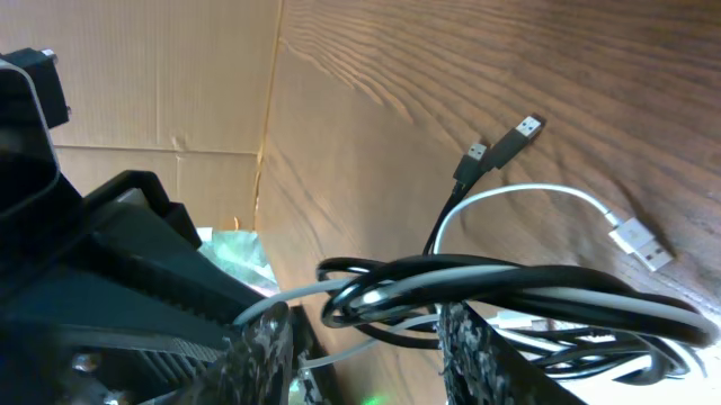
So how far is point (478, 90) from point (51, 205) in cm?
That's roughly 27.2 cm.
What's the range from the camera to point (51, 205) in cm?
Somewhere near 12.2 cm.
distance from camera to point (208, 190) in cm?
86.8 cm.
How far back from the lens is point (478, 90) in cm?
Approximately 28.6 cm.
